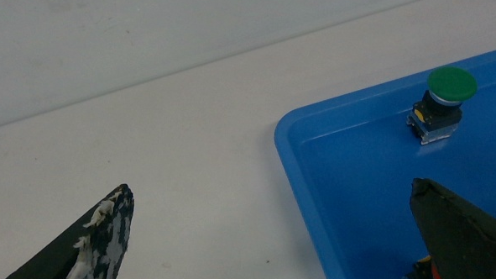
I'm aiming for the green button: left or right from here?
right

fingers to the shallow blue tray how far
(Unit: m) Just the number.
0.259

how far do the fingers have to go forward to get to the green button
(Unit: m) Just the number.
0.188

